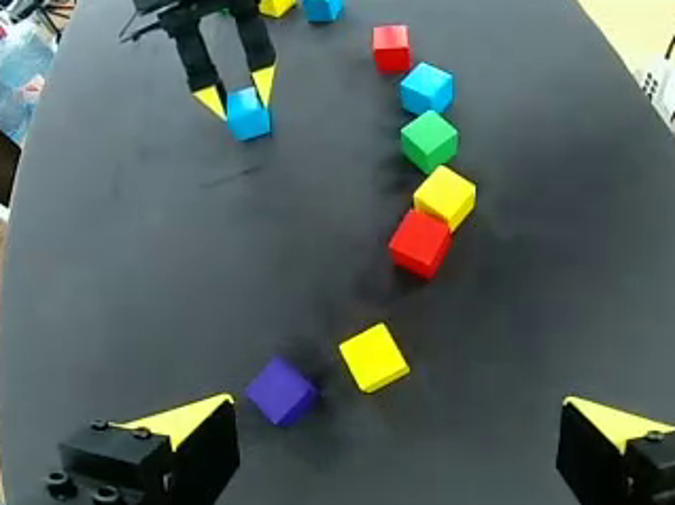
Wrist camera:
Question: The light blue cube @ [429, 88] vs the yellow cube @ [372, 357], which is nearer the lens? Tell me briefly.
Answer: The yellow cube, it seems.

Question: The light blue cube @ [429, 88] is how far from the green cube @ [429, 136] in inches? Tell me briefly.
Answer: My estimate is 2 inches.

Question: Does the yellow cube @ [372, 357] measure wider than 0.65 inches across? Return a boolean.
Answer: true

